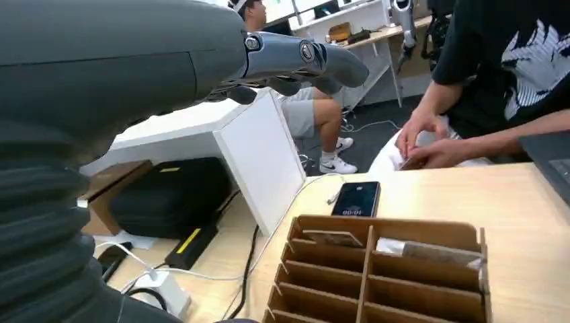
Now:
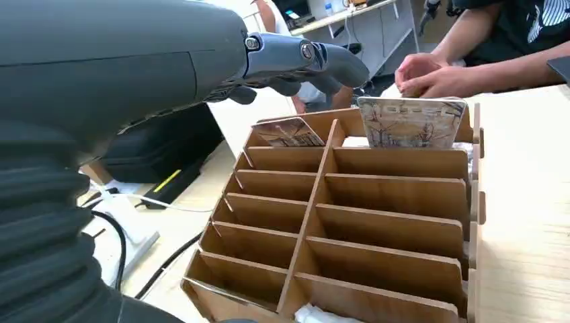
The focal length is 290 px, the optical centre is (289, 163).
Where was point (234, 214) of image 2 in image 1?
[284, 300]
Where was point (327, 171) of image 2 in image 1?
[369, 273]
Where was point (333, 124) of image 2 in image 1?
[369, 231]
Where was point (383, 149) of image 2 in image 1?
[415, 260]
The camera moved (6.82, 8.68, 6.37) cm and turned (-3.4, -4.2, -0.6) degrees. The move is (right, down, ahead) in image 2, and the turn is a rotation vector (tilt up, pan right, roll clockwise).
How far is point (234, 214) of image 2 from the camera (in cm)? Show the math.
In image 1: (284, 300)
Lens distortion: small
With the camera's turn undone = (284, 300) rotated by (3.4, 4.2, 0.6) degrees = (304, 280)
Shift in x = 304 - 234 = 70 px
Pixels from centre = 304 - 289 = 15 px
Depth = (focal length × move right - pixels from centre × move ahead) / shift = (290 × 6.82 - 15 × 6.37) / 70 = (1977.8 - 95.55) / 70 = 1882.25 / 70 = 26.9 cm
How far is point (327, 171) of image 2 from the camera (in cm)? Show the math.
In image 1: (369, 273)
Lens distortion: small
With the camera's turn undone = (369, 273) rotated by (3.4, 4.2, 0.6) degrees = (389, 257)
Shift in y = 257 - 171 = 86 px
Pixels from centre = 257 - 163 = 94 px
Depth = (focal length × move down - pixels from centre × move ahead) / shift = (290 × 8.68 - 94 × 6.37) / 86 = (2517.2 - 598.78) / 86 = 1918.42 / 86 = 22.3 cm
